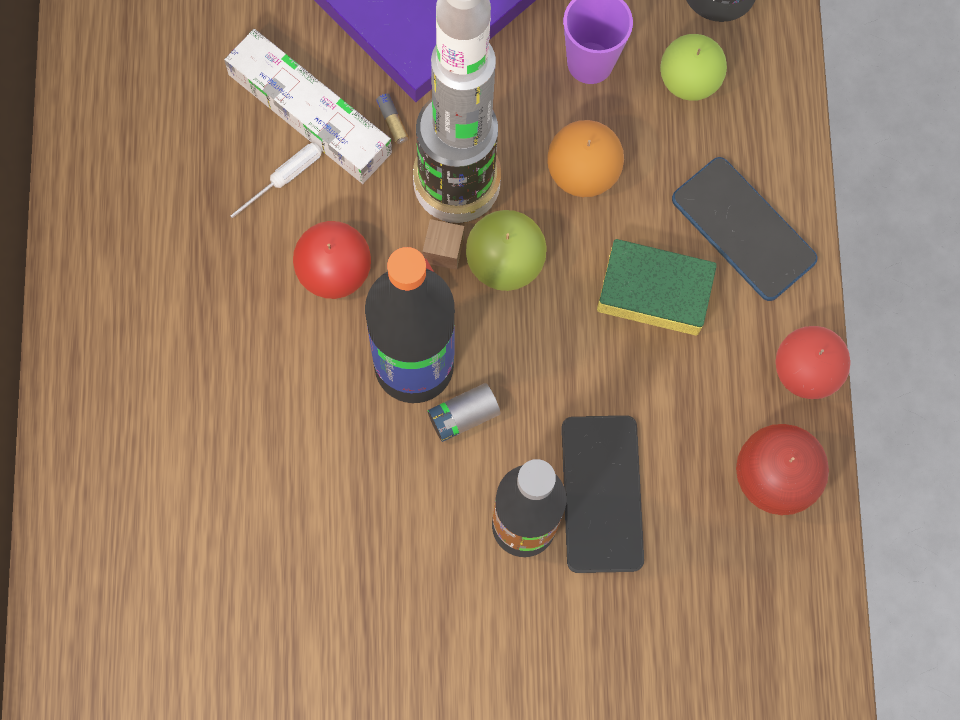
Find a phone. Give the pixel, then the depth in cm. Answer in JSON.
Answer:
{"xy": [602, 494], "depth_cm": 155.4}

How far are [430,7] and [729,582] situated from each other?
63.2cm

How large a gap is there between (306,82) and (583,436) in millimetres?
436

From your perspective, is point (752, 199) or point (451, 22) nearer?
point (451, 22)

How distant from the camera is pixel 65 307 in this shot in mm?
1600

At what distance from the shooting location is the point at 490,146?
1.498 meters

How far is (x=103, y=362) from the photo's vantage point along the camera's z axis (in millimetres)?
1587

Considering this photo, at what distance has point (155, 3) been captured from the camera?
66.31 inches

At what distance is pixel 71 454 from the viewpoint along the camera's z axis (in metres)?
1.563

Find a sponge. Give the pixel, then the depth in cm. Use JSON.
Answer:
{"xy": [657, 287], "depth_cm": 158.0}

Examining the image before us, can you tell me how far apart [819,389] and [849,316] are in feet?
2.435

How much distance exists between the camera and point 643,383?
5.220 feet

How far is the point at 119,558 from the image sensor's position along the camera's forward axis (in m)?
1.539

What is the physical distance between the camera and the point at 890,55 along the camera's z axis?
7.736 ft

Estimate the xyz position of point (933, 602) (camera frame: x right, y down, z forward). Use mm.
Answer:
(586, 313, 2158)

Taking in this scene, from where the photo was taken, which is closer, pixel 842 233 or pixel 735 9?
pixel 735 9

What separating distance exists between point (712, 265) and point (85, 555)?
0.645 m

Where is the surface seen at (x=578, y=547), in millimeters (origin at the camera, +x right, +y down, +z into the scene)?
(91, 173, 1541)

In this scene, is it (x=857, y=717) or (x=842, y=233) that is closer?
(x=857, y=717)
